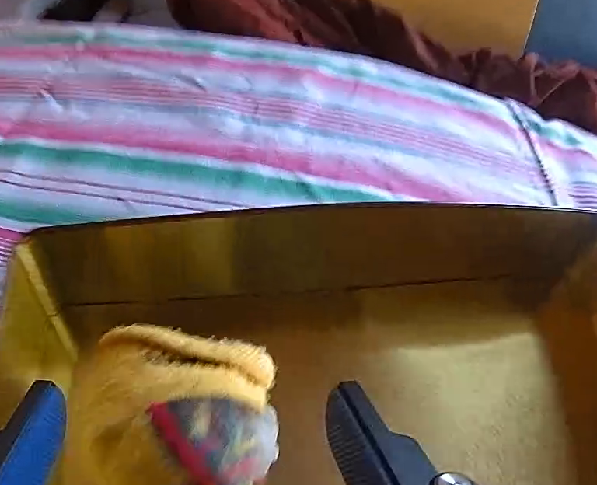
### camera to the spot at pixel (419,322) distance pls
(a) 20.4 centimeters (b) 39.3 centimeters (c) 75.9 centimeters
a

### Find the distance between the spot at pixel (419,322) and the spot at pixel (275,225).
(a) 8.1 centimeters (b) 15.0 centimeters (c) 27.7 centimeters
a

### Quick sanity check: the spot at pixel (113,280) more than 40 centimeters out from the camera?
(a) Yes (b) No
b

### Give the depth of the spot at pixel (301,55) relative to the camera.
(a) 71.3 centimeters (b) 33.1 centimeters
b

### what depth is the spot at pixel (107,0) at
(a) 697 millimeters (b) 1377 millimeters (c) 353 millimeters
a

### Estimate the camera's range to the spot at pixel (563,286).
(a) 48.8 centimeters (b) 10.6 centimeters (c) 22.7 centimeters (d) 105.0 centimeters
c

